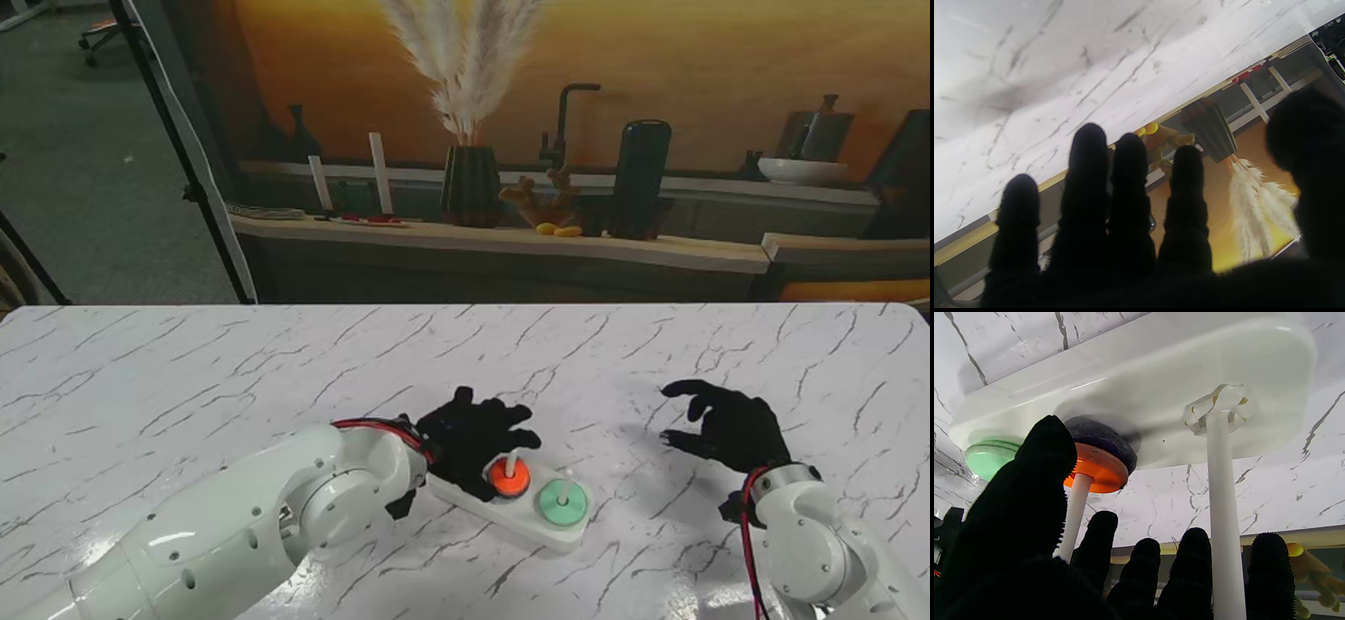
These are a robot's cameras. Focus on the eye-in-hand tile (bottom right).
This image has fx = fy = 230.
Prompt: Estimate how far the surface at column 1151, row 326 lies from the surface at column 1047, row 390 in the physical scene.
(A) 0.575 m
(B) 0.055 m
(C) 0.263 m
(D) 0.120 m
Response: (B) 0.055 m

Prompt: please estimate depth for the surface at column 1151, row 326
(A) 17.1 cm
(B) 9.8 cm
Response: (B) 9.8 cm

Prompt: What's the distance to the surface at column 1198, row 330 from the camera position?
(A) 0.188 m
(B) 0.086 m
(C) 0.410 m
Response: (B) 0.086 m

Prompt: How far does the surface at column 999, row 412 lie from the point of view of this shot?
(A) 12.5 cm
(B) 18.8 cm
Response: (A) 12.5 cm

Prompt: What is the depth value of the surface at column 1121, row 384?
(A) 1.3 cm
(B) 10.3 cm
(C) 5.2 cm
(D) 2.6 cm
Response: (B) 10.3 cm

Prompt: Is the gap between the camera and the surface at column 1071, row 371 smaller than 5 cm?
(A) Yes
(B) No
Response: (B) No

